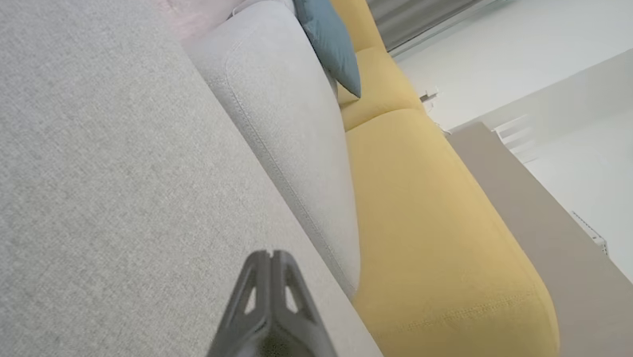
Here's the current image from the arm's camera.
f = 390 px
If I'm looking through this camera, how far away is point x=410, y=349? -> around 783 millimeters
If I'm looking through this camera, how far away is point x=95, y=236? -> around 179 millimeters
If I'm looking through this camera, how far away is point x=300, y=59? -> around 1148 millimeters
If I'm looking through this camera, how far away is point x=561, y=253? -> around 1139 millimeters
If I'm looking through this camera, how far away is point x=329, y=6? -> around 1868 millimeters
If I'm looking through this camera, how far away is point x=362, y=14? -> around 2802 millimeters
